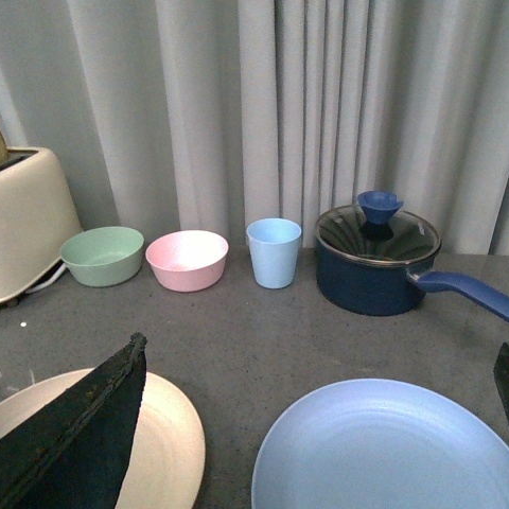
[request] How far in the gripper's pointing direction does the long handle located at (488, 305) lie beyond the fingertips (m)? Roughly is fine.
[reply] Depth-wise, along the approach, the long handle located at (488, 305) lies in front of the fingers by 0.28 m.
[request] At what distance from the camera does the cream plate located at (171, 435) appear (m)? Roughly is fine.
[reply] From the lens, the cream plate located at (171, 435) is about 0.38 m away.
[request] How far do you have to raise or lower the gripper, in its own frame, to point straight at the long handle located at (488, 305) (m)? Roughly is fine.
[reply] The TCP, moving up or down in the gripper frame to center on the long handle located at (488, 305), needs to go 0.19 m down.
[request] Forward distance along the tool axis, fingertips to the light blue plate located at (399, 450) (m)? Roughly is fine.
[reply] Depth-wise, along the approach, the light blue plate located at (399, 450) lies in front of the fingers by 0.17 m.
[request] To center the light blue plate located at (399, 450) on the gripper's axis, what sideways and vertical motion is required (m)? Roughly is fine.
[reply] To center the light blue plate located at (399, 450) on the tool axis, the gripper moves 0.10 m right and 0.27 m down.
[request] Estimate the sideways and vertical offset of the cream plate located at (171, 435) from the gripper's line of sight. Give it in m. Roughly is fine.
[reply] The lateral and vertical move bringing the gripper in line with the cream plate located at (171, 435) is 0.11 m left and 0.26 m down.
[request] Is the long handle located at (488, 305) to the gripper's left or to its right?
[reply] To reach the long handle located at (488, 305), the hand has to go right.
